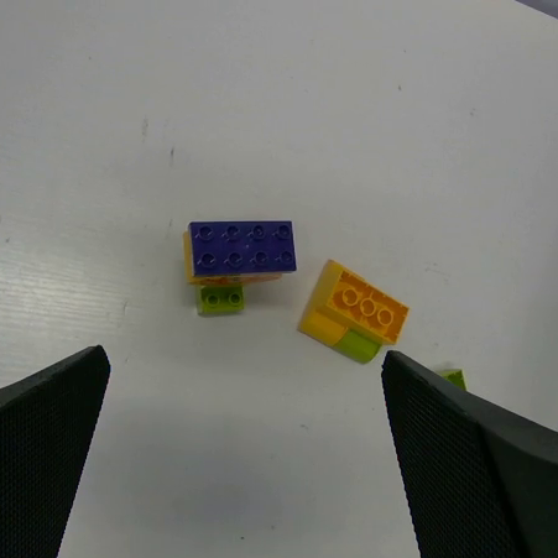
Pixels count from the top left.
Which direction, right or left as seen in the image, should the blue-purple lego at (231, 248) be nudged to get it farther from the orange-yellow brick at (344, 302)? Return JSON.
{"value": "left"}
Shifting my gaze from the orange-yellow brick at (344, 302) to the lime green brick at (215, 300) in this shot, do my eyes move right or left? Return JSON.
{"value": "left"}
